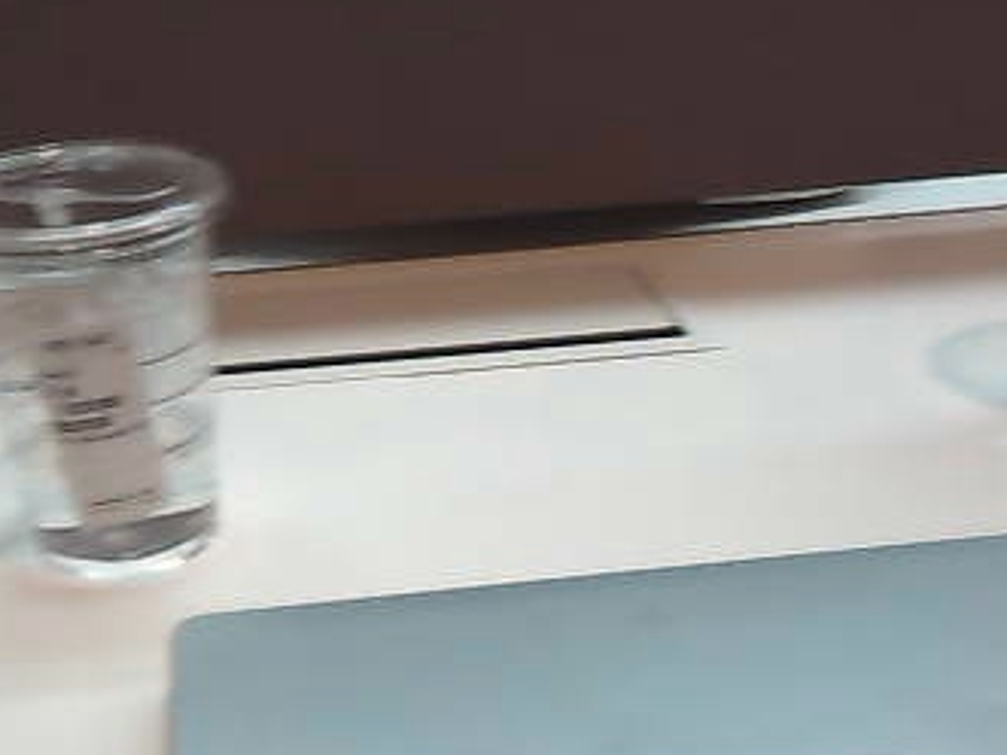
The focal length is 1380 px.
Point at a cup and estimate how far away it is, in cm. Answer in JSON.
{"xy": [74, 245], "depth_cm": 39.1}
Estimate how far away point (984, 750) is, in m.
0.32
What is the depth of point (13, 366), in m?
0.42
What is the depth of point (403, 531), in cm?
47.3
